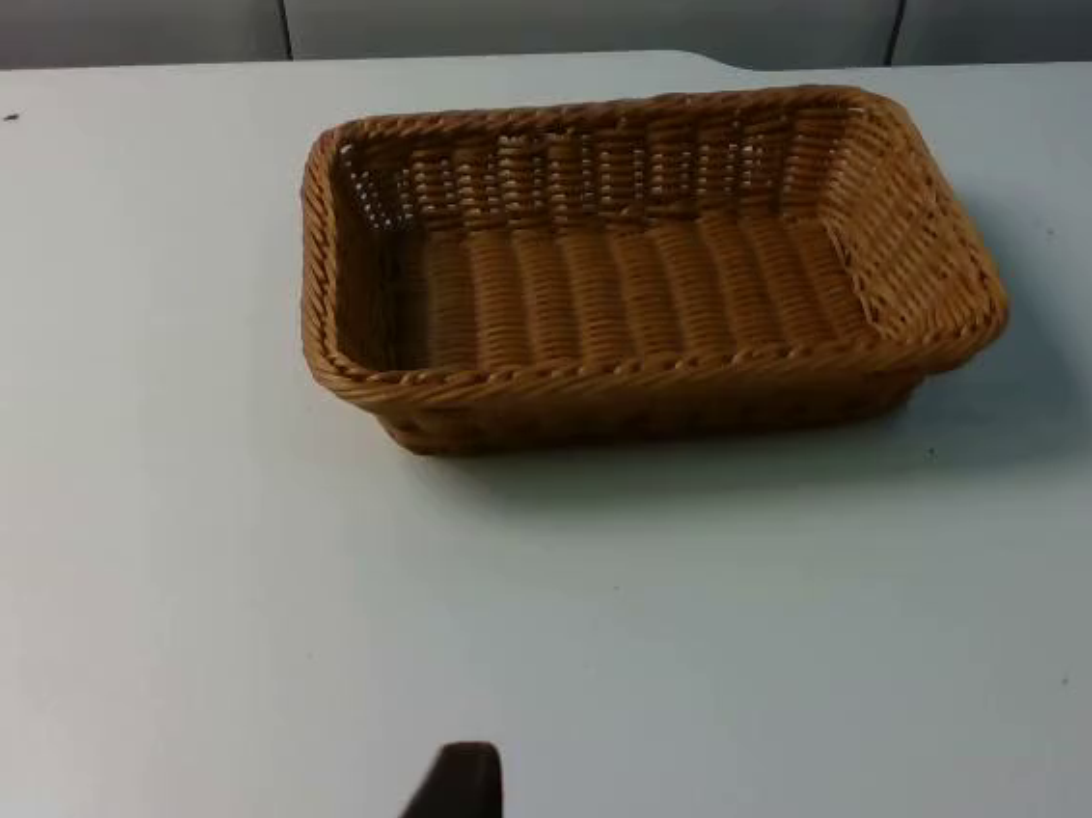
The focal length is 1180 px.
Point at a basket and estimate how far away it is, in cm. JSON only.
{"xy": [639, 269], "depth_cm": 60.4}
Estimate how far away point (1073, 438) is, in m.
0.544
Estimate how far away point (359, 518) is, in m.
0.506
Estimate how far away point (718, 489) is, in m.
0.520
